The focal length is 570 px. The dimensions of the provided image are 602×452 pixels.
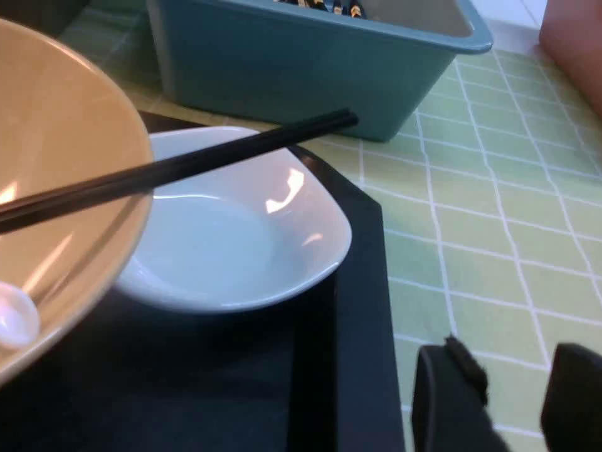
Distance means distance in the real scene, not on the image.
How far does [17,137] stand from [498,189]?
30.7 centimetres

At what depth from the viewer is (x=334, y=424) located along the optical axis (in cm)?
21.3

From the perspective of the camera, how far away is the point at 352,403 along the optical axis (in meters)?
0.221

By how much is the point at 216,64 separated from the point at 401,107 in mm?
127

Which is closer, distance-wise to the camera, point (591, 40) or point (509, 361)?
point (509, 361)

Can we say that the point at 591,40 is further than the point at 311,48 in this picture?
Yes

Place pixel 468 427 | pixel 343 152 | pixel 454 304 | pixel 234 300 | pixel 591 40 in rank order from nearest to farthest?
pixel 468 427, pixel 234 300, pixel 454 304, pixel 343 152, pixel 591 40

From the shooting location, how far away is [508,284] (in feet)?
1.081

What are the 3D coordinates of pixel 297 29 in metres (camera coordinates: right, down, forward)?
(-0.002, -0.115, 0.337)

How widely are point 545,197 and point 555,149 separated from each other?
0.080m

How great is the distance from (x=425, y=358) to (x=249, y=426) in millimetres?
143

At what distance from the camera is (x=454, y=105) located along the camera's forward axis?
0.492 meters

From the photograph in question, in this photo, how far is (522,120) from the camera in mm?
495

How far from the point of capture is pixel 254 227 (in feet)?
1.022

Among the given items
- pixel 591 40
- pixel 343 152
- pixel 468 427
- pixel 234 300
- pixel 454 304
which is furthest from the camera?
pixel 591 40

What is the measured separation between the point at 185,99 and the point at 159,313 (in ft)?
0.609

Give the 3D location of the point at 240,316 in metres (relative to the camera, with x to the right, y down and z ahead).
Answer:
(-0.029, 0.043, 0.267)

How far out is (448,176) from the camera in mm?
405

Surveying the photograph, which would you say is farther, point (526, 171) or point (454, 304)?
point (526, 171)

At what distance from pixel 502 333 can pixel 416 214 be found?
3.84 inches

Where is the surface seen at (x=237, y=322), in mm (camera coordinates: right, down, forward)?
(-30, 45, 265)

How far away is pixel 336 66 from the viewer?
0.360m

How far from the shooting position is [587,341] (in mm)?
305
